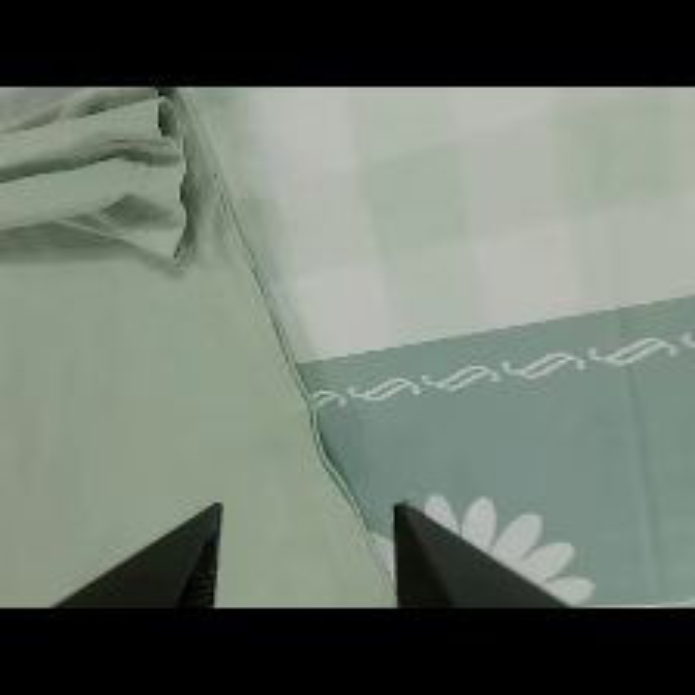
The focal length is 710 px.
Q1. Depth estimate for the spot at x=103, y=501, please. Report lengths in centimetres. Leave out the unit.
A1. 41.5

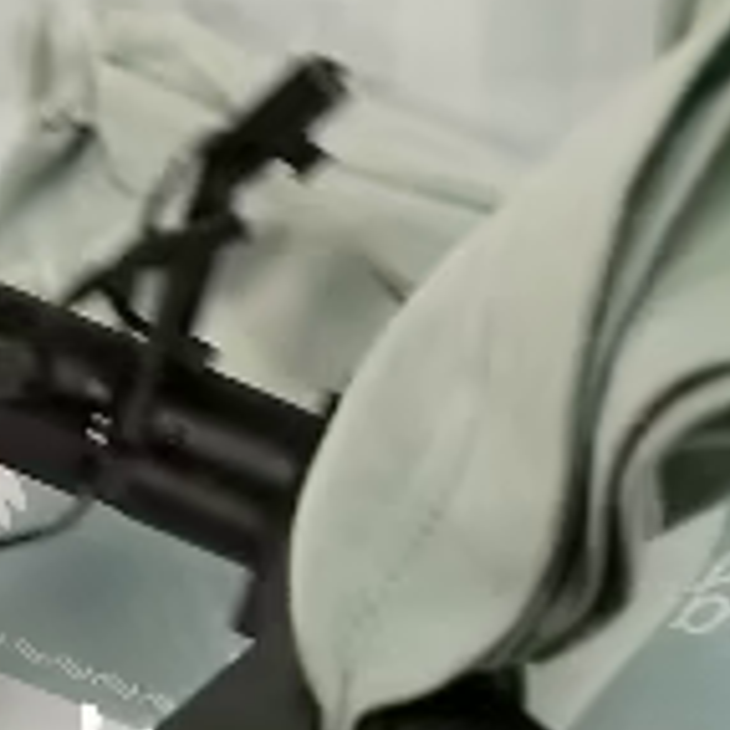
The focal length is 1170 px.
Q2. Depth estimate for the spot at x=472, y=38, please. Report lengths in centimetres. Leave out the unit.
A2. 44.9

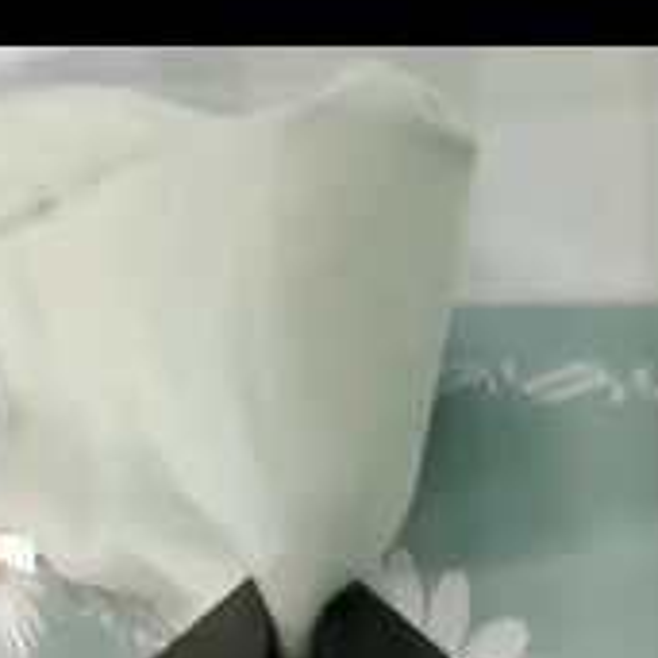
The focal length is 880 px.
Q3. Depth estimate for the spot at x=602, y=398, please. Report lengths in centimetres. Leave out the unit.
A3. 21.1

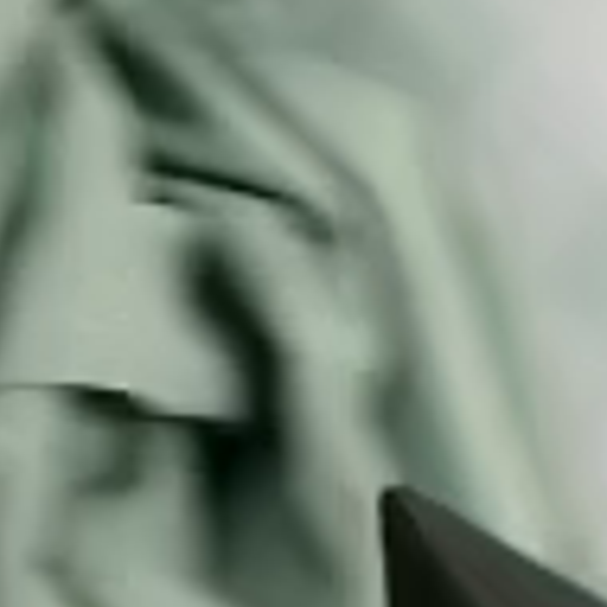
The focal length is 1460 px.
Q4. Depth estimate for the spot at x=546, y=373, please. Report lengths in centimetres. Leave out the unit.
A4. 35.1

